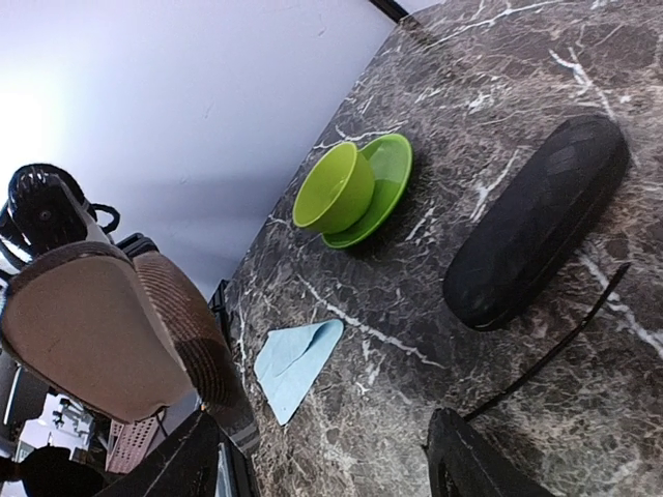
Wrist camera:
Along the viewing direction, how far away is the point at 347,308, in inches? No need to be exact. 14
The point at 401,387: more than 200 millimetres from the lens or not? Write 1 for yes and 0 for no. 1
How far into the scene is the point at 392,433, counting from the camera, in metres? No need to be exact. 0.23
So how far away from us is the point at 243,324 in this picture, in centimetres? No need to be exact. 56
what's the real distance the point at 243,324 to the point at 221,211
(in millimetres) 263
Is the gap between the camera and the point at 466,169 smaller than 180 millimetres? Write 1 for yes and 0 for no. 0
